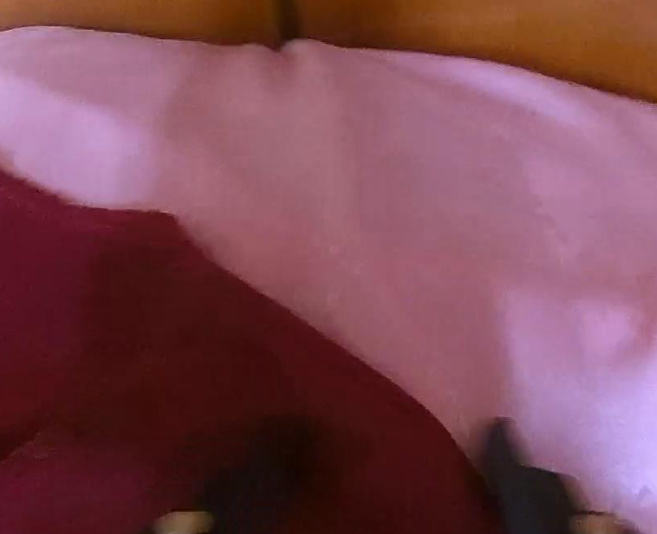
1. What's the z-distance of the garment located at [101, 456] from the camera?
Estimated at 125 millimetres.
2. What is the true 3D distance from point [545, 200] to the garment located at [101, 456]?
Around 164 millimetres.
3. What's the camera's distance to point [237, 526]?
82 millimetres or so.
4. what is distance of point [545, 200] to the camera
162 millimetres, roughly.
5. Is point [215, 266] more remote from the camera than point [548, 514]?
Yes.
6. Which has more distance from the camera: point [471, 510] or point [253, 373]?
Point [253, 373] is further away.
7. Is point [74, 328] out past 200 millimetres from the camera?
No.
